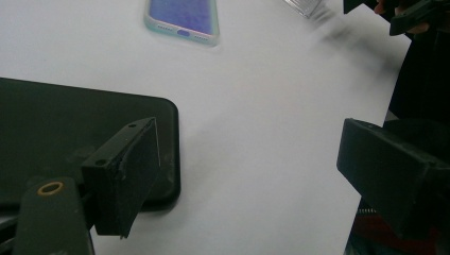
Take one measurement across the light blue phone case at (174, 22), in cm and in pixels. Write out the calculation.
True size ≈ 7.9 cm
Edges: (144, 22), (218, 22)
Size in the image = 218 − 144 = 74 px
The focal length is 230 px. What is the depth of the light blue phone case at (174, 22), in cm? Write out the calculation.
Depth = focal length × true size / size in the image = 230 × 7.9 / 74 = 24.6 cm
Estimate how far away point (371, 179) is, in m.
0.083
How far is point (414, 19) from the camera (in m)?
0.248
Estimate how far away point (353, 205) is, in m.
0.193
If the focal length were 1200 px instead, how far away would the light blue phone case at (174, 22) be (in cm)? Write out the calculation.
Depth = focal length × true size / size in the image = 1200 × 7.9 / 74 = 128.1 cm
